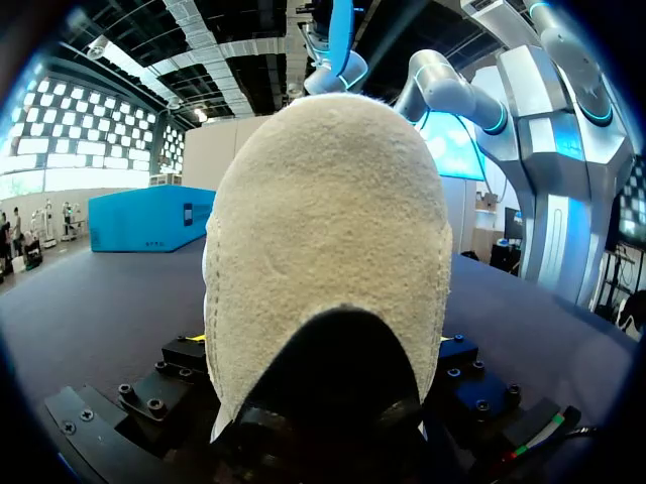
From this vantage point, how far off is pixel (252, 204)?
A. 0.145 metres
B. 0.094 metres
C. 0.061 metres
C.
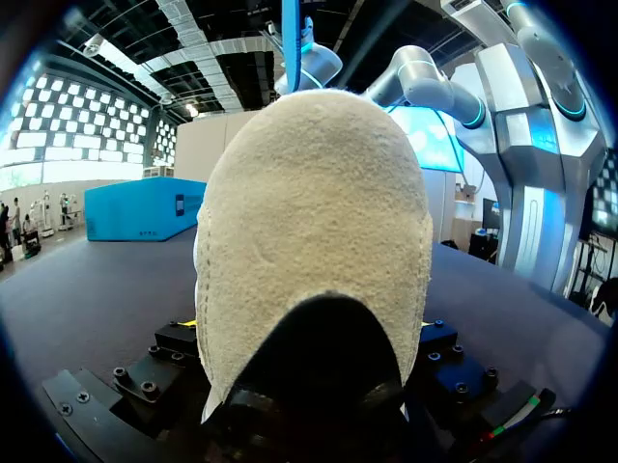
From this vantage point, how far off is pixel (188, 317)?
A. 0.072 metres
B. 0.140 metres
B.
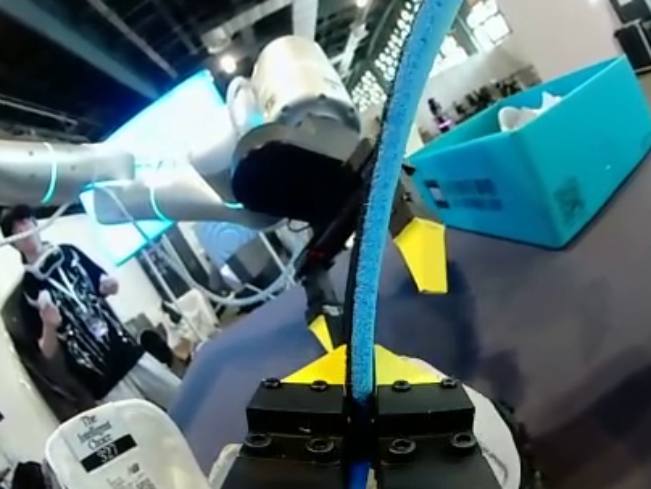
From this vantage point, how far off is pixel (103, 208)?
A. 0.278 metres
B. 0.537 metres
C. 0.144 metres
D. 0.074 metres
B.
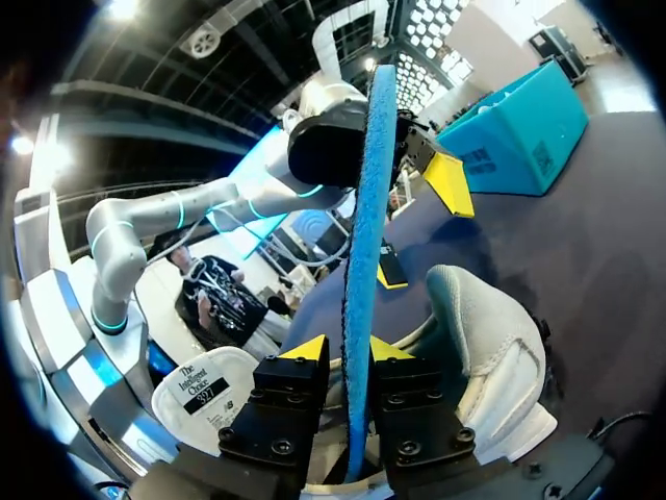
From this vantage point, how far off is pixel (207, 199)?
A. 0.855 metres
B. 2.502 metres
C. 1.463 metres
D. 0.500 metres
D.
